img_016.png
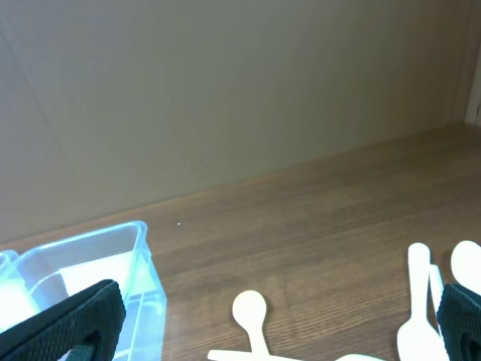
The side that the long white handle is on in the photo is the right.
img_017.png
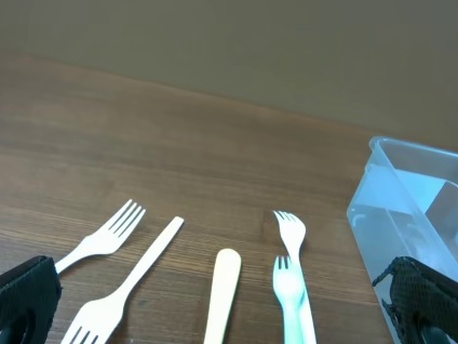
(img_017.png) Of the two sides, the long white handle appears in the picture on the left.
